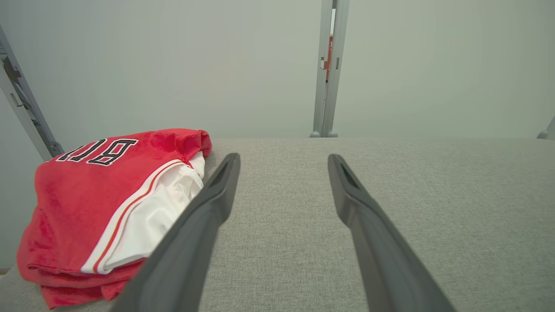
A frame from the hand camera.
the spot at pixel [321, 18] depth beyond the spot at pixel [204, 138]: 27.6 cm
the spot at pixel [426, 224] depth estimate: 24.6 cm
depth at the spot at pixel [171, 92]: 70.3 cm
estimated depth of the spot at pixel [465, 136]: 80.8 cm
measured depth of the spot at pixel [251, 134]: 78.5 cm
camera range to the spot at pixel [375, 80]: 70.2 cm
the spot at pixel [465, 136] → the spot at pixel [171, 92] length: 111.0 cm
